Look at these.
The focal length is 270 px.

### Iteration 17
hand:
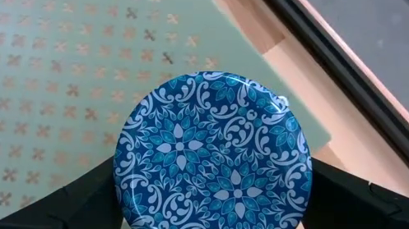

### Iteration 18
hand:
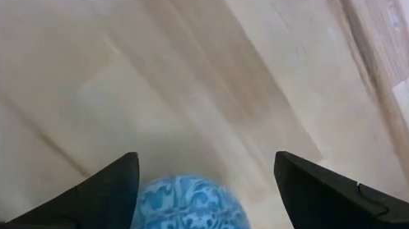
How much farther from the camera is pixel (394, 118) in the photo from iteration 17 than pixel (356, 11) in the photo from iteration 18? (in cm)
17.6


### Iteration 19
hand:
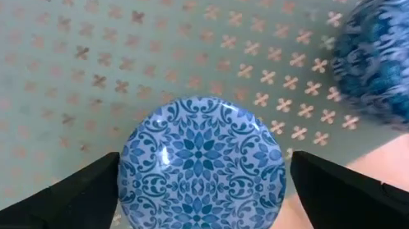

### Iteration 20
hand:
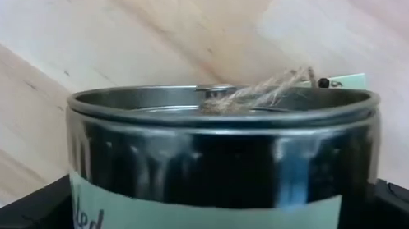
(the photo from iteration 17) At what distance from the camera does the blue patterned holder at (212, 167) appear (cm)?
8.1

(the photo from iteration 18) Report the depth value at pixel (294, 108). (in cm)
12.5


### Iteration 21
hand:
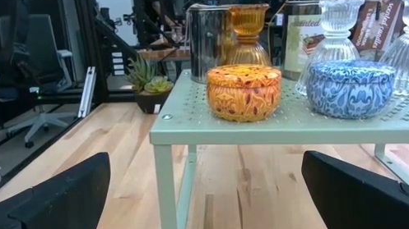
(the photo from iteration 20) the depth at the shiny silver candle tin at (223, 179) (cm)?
4.9

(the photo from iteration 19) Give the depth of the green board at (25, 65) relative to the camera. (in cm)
12.3

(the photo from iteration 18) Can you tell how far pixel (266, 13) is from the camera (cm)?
10.7

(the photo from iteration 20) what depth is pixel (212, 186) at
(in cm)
4.9

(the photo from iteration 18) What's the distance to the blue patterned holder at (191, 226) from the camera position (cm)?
9.5

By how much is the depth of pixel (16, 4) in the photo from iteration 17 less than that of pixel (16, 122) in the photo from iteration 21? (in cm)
238.2

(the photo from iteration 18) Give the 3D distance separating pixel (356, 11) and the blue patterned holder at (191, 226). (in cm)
10.7

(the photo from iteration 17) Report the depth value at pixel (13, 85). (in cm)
12.8

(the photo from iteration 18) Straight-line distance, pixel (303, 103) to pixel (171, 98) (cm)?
6.0

